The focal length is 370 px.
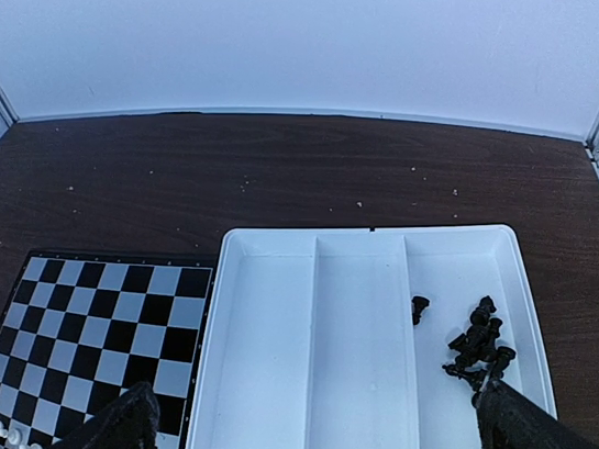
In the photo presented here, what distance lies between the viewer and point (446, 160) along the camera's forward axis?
0.432 metres

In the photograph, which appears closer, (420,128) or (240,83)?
(420,128)

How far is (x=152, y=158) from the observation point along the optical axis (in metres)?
0.497

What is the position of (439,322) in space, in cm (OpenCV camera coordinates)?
(12.2, 8.7, 30.5)

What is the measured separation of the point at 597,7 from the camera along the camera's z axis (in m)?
0.307

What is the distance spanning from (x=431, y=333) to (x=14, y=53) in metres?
0.852

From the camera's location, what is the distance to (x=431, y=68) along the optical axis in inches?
17.76

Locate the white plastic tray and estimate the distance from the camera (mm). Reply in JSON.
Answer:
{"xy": [264, 245], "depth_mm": 357}

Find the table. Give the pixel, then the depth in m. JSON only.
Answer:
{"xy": [287, 170], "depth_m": 0.449}

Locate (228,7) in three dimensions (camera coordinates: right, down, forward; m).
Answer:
(-0.099, -0.292, 0.438)

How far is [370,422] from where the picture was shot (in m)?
0.260

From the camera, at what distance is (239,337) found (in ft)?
1.041

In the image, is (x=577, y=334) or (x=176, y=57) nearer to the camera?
(x=577, y=334)

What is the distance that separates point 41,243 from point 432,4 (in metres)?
0.591

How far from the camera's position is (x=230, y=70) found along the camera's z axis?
20.44 inches

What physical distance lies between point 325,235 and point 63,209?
377 millimetres

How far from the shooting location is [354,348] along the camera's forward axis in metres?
0.301

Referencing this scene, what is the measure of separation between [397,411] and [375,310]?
9.3 centimetres

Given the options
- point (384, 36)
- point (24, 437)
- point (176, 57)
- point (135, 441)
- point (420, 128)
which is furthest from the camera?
point (176, 57)
